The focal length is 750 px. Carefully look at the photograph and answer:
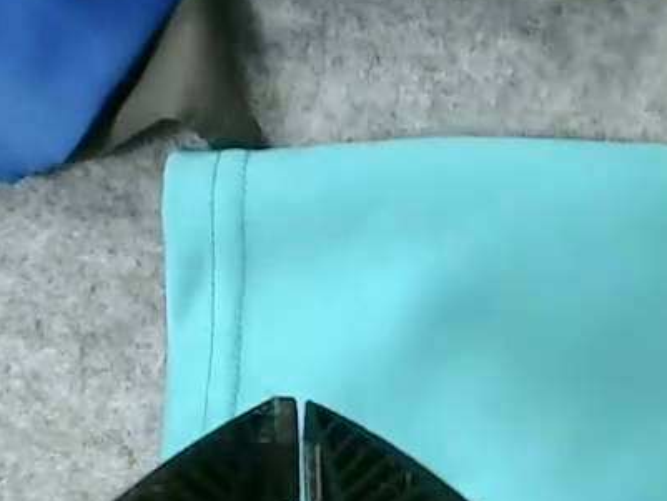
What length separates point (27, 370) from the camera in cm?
19.3

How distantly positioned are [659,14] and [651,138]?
29 millimetres

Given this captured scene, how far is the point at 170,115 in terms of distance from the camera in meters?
0.163

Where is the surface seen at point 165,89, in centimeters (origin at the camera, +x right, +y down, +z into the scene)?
(-3.7, -3.5, 16.8)

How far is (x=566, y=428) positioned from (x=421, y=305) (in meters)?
0.046

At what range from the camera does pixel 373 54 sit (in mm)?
188

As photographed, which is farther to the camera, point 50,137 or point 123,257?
point 123,257

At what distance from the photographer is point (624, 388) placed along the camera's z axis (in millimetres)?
181

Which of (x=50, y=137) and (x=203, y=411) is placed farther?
(x=203, y=411)

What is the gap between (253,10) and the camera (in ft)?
0.625

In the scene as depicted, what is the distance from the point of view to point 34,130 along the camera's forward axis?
0.166m

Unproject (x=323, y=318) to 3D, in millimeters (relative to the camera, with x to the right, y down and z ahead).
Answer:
(-2, 17, 187)

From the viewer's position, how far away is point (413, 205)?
186 millimetres

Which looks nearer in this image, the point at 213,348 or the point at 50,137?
the point at 50,137

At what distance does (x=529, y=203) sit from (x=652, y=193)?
0.028 meters

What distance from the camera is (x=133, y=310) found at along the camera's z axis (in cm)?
19.1

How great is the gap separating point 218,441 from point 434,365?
0.081m

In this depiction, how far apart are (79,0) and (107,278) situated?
0.066 meters

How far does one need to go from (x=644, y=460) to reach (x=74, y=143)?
0.151m

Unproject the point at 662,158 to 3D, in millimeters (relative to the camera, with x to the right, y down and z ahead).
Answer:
(77, -21, 181)

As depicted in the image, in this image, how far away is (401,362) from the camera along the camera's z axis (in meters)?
0.185
